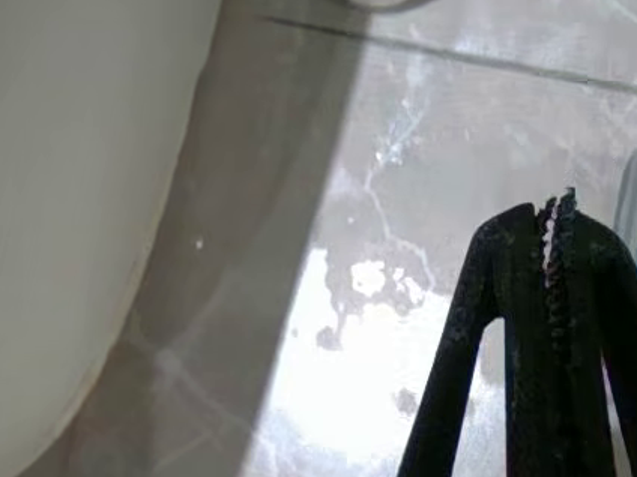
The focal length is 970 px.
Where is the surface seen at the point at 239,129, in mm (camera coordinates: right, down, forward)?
(-44, -64, 580)

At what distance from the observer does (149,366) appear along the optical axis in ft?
1.853

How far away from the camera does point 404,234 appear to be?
1.816 feet

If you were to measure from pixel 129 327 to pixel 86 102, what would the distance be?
16.0cm

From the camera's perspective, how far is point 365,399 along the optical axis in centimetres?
54.2

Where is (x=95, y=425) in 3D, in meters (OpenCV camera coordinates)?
(-0.125, 0.107, 0.564)

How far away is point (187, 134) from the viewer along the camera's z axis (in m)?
0.583

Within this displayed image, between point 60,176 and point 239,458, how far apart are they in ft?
0.631

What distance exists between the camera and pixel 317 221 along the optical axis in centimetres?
56.3

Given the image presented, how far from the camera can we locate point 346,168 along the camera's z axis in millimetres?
566

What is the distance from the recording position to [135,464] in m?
0.558

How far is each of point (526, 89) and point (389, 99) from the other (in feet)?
0.263

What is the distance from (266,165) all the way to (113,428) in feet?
0.571

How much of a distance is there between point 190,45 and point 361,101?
10.1cm

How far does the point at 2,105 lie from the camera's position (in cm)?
39.1

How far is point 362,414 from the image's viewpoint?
21.27 inches

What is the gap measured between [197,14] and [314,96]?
8.0 centimetres

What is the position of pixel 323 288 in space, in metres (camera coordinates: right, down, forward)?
(0.005, 0.029, 0.556)
